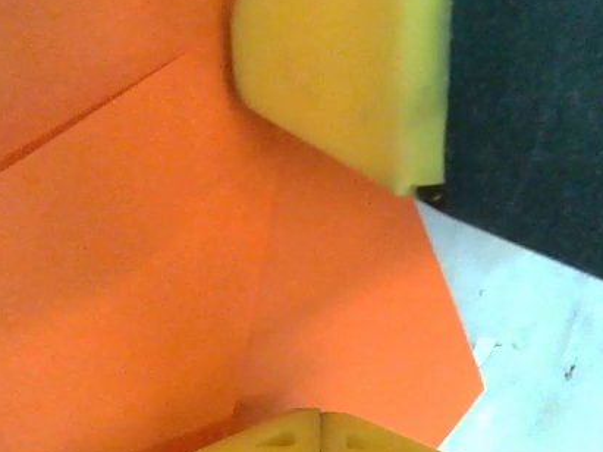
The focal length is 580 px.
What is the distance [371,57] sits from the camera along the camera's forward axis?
0.058 m

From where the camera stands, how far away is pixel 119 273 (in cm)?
7.9

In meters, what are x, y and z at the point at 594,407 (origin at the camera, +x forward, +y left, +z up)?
(0.168, -0.088, -0.054)

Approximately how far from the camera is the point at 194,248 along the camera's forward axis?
85 mm

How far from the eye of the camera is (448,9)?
0.175 ft

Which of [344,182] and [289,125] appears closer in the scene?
[289,125]

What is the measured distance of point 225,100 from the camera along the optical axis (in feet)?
0.278

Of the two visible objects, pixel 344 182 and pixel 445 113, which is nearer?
pixel 445 113

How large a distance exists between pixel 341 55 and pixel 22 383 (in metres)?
0.056

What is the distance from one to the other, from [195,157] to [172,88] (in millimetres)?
10

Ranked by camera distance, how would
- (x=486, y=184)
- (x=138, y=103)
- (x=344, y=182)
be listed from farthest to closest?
(x=344, y=182)
(x=138, y=103)
(x=486, y=184)

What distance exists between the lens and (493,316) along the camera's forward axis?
0.131 m

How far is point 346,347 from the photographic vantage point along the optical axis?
0.346 ft

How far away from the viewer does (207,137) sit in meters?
0.084

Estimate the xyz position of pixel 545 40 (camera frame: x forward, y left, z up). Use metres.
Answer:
(0.050, -0.022, 0.016)

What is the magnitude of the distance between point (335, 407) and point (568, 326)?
0.081 m

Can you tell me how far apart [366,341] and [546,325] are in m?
0.063

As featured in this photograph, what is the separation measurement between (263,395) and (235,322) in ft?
0.048

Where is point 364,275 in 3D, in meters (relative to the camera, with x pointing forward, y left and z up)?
(0.105, -0.012, -0.009)

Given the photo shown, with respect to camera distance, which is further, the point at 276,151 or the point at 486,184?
the point at 276,151

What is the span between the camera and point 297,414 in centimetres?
8.8

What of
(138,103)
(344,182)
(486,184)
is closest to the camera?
(486,184)
